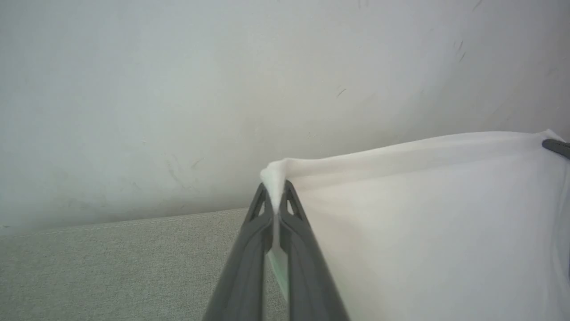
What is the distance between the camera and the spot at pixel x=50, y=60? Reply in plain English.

From the viewpoint of this photo, the spot at pixel x=50, y=60 is 18.9 centimeters away.

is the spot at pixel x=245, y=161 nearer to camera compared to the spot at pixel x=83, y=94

No

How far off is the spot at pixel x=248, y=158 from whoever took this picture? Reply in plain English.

The image puts the spot at pixel x=248, y=158 at a depth of 33.1 centimeters.

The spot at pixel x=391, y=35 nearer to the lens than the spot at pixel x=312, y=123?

Yes

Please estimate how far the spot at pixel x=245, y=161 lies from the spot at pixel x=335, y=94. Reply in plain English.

The estimated distance from the spot at pixel x=335, y=94 to the spot at pixel x=245, y=161 is 16.1 centimeters.

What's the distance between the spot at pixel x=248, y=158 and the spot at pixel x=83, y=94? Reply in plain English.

The Euclidean distance from the spot at pixel x=248, y=158 to the spot at pixel x=83, y=94 measures 20.3 centimeters.

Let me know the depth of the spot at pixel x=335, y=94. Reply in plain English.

The range from the camera to the spot at pixel x=335, y=94 is 28.2 centimeters.

